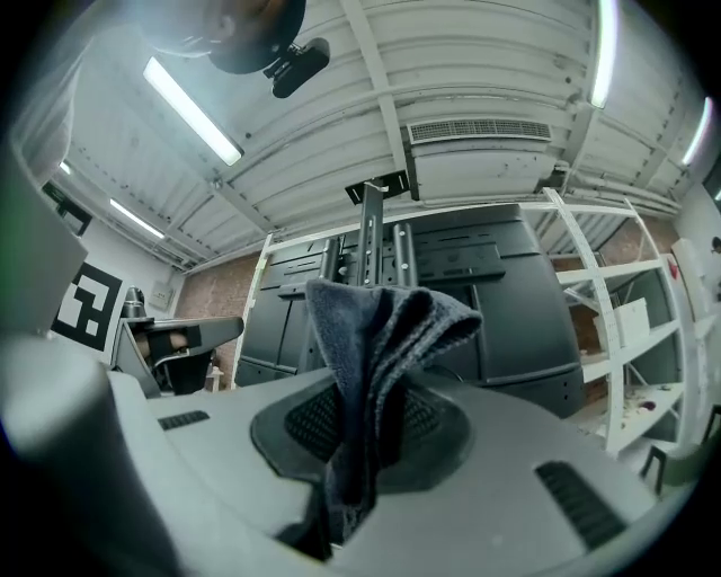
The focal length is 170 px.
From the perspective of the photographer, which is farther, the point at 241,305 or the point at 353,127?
the point at 241,305

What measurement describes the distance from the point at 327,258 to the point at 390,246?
17.5 cm

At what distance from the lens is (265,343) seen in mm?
584

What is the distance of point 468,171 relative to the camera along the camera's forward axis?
1.147 meters

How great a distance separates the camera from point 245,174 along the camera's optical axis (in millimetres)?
1552

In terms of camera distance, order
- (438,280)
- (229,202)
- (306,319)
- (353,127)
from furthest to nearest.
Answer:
1. (229,202)
2. (353,127)
3. (306,319)
4. (438,280)

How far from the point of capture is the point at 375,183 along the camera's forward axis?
58.1 centimetres

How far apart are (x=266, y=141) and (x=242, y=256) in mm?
1967

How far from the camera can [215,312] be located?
2.262 metres

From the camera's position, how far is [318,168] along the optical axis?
1.561m

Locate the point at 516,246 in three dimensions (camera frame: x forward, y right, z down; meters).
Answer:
(0.403, 0.453, -0.114)

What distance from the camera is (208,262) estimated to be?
2896 millimetres

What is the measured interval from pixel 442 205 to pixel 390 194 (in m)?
1.101

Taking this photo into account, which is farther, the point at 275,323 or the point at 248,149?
the point at 248,149

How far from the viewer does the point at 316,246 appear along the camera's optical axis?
29.12 inches

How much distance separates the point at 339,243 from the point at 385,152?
143.9 centimetres

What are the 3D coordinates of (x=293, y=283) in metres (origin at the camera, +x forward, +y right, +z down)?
(0.541, -0.236, -0.003)

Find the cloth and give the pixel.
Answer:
(377,337)
